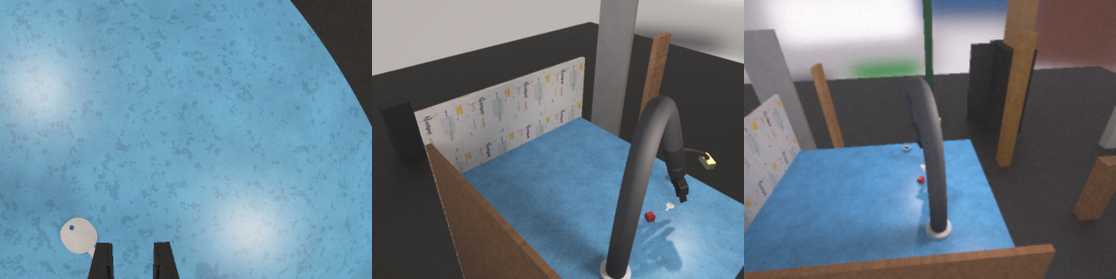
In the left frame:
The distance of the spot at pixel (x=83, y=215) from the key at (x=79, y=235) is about 16 mm.
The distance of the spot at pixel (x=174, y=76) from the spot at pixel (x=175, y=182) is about 82 mm.
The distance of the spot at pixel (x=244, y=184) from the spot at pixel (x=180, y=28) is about 136 mm.
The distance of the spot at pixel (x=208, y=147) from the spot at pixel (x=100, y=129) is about 83 mm.
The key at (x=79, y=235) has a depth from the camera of 204 mm.
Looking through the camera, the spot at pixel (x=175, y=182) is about 225 mm away.
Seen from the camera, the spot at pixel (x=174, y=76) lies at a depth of 232 mm.
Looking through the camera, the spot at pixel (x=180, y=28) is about 237 mm away.
